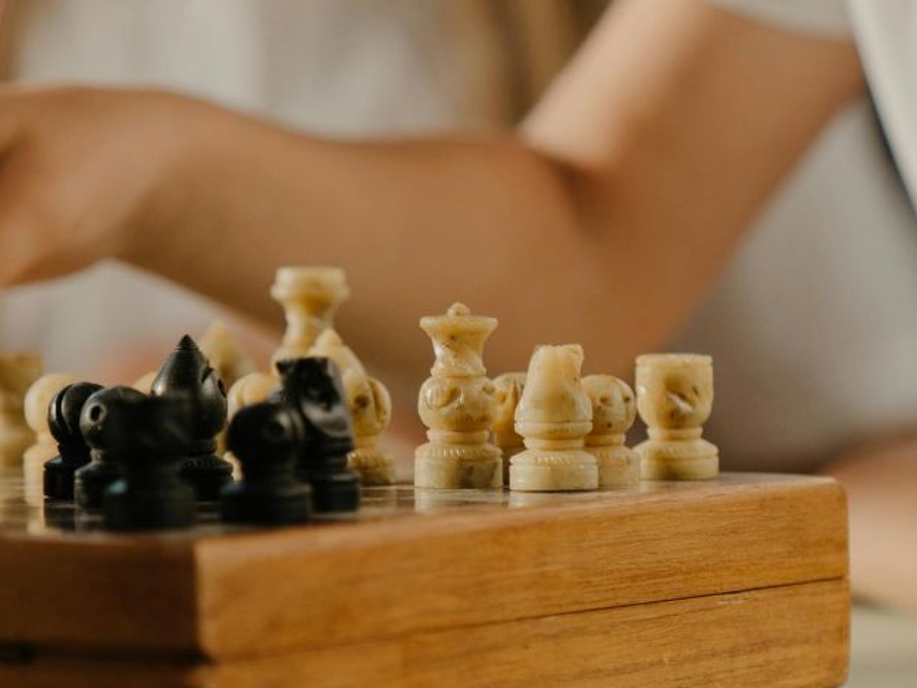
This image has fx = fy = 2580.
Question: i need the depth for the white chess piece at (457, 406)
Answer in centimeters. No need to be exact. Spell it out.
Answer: Eighty-five centimetres.

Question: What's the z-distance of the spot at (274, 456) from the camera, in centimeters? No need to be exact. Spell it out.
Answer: Seventy-three centimetres.

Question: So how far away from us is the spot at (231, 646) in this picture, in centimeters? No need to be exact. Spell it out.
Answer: Sixty-eight centimetres.

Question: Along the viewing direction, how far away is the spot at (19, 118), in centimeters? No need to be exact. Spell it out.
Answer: One hundred thirteen centimetres.

